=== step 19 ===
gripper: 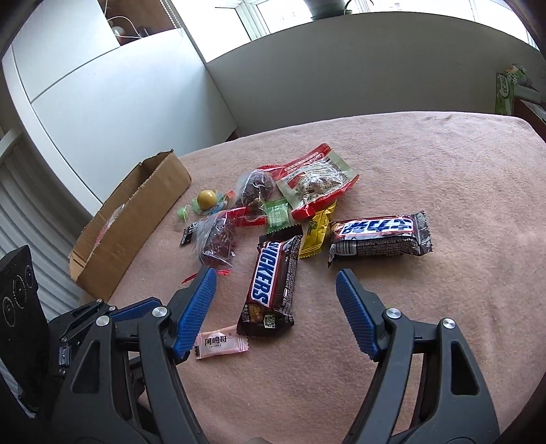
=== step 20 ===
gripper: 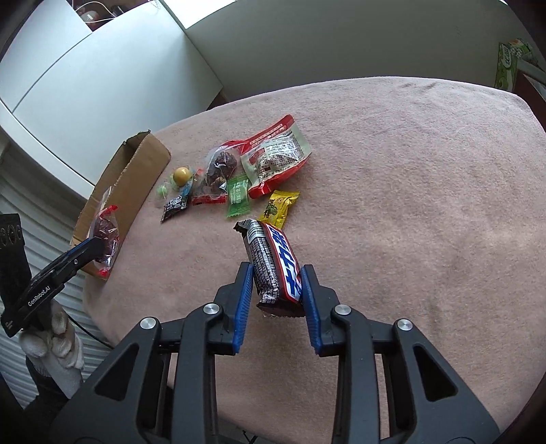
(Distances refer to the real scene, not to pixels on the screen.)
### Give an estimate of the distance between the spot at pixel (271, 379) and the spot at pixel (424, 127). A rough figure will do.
26 cm

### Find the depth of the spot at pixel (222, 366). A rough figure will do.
13 cm

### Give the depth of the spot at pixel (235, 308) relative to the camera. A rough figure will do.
8 cm

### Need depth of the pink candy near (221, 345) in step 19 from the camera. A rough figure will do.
13 cm

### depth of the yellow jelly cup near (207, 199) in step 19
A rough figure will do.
26 cm

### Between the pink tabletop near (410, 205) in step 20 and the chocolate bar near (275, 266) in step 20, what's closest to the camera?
the chocolate bar

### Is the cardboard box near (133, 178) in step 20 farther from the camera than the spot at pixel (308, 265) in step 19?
yes

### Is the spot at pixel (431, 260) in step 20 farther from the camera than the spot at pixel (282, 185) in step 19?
no

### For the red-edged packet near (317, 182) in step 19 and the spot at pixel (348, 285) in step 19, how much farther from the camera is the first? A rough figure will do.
10 cm

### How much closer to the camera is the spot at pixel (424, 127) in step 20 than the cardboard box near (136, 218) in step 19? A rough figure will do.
9 cm

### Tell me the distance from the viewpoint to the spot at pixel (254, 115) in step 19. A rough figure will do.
79 cm

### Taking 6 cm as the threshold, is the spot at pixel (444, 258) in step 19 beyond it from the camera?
yes

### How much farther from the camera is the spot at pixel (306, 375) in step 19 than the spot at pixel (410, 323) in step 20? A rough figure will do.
4 cm

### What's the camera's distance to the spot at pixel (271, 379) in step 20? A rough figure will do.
12 cm

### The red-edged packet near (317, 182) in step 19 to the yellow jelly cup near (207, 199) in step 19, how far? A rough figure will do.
14 cm

